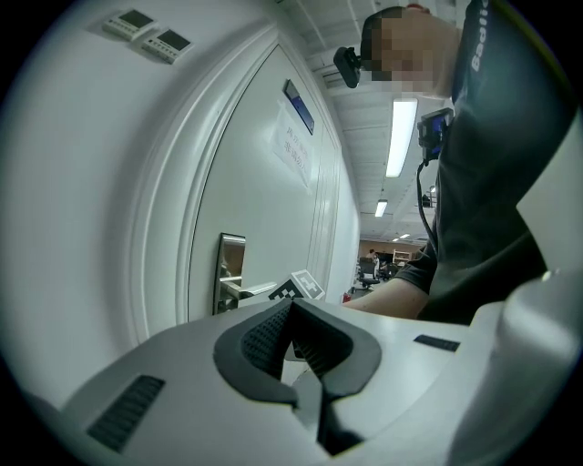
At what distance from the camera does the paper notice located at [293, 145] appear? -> about 51.0 centimeters
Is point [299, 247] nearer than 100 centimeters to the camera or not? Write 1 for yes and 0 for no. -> 1
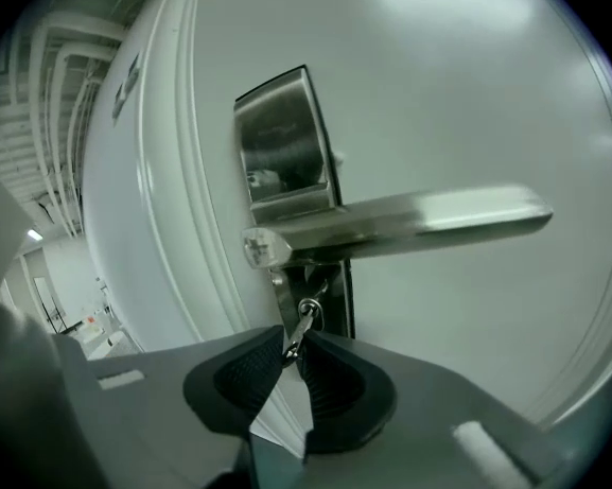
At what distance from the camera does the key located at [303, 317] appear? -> about 12.8 centimeters
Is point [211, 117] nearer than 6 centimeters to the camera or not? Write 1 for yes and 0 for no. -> 0
